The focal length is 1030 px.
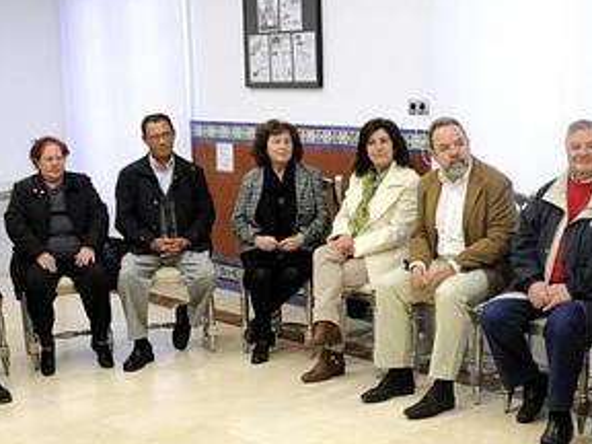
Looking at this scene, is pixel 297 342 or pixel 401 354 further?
pixel 297 342

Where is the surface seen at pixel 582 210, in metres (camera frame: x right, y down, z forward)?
(1.13, -0.05, 3.99)

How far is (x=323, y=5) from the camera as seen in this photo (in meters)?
5.80

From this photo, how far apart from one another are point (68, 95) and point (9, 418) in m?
4.04

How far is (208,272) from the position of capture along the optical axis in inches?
212

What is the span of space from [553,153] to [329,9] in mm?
1721

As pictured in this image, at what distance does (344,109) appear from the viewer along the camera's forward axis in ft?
18.9

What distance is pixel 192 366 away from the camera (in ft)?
16.8

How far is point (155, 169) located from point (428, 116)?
1451 mm

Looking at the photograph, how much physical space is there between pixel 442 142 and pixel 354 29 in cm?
139

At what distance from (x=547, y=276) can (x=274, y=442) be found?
4.17ft

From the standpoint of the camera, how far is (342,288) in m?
4.87

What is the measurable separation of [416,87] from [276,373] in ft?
5.32

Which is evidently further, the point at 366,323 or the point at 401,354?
the point at 366,323

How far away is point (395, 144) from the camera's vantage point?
4947 millimetres

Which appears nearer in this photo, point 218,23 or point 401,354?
point 401,354

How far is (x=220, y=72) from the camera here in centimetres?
659

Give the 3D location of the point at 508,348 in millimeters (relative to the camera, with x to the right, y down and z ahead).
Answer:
(846, 504, 4046)

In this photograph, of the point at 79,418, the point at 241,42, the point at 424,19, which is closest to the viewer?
the point at 79,418

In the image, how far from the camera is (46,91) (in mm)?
8049

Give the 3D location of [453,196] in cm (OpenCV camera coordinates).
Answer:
(70, -12, 455)

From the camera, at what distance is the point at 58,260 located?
17.0ft

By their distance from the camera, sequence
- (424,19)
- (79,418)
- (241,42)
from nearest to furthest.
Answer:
1. (79,418)
2. (424,19)
3. (241,42)
